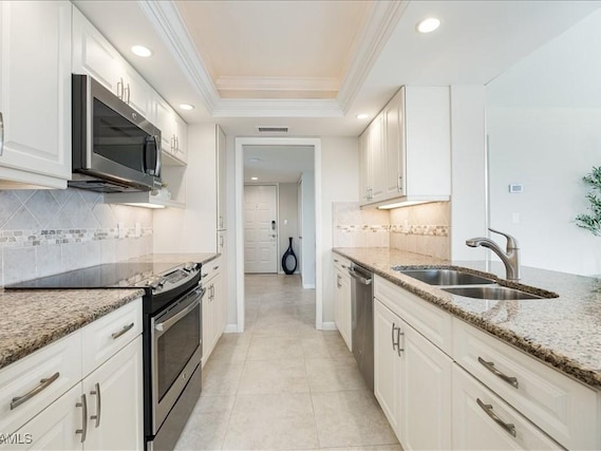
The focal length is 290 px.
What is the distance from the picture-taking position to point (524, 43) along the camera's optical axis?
1.68 metres

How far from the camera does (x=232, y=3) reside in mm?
1804

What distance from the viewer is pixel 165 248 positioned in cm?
286

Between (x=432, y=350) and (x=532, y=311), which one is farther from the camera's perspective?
(x=432, y=350)

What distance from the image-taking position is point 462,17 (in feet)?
4.76

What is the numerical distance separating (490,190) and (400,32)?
124 inches

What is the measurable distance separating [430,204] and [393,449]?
1.78 m

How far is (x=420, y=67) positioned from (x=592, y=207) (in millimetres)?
3810

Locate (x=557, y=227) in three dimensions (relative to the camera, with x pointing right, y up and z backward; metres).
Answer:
(3.47, -0.03, -3.97)

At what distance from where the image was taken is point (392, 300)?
5.30 ft

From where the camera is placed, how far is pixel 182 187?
114 inches

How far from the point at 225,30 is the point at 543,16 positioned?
1.87 meters

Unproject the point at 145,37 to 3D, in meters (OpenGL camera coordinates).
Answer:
(-0.85, 1.03, -1.58)

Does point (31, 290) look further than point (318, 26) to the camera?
No

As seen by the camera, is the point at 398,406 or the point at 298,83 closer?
the point at 398,406

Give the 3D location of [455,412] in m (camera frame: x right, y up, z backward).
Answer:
(0.53, -0.64, -1.01)

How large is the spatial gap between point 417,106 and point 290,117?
3.70 feet

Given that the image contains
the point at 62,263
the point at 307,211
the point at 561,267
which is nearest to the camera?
the point at 62,263

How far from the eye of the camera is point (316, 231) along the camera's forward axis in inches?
133

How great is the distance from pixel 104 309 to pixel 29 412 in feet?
1.12

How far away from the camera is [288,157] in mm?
4885

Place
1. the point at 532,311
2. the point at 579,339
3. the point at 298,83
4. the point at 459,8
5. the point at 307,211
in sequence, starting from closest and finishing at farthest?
the point at 579,339, the point at 532,311, the point at 459,8, the point at 298,83, the point at 307,211

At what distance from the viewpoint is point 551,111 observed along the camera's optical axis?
13.2 ft
